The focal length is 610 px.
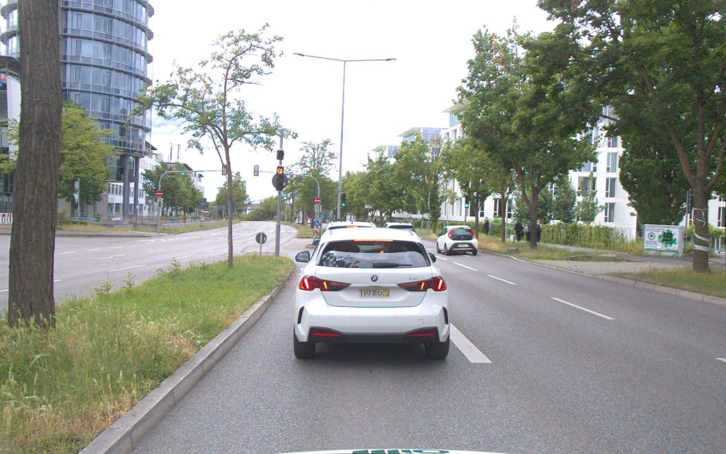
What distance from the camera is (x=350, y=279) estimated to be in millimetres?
6442

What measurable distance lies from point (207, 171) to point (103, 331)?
53075 mm

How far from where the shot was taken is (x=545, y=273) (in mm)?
19962

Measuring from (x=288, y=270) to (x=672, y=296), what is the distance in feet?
33.0

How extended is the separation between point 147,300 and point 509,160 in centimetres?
2763

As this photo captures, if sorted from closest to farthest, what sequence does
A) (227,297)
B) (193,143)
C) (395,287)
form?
(395,287) → (227,297) → (193,143)

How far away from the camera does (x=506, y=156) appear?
32360 mm

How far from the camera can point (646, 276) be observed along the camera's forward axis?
1647 cm

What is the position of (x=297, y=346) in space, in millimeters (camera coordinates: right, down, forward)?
(-911, 1498, 7798)

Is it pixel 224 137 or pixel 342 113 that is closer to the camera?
pixel 224 137

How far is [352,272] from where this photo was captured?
21.2ft

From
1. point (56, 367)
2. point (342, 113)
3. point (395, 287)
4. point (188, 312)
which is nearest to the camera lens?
point (56, 367)

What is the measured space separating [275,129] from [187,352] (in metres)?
9.67

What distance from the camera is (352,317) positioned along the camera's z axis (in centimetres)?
642

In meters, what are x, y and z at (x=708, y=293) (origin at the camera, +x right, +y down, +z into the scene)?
(7.22, 1.42, 12.97)

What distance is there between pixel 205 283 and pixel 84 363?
25.5ft

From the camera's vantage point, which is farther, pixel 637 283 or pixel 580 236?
pixel 580 236

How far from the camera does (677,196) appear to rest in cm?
3164

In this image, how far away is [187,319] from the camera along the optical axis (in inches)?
298

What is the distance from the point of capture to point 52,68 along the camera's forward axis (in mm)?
6215

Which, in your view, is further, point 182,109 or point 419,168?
point 419,168

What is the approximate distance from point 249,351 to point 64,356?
2.48 metres

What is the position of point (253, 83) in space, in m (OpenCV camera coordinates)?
(-3.08, -3.55, 16.26)
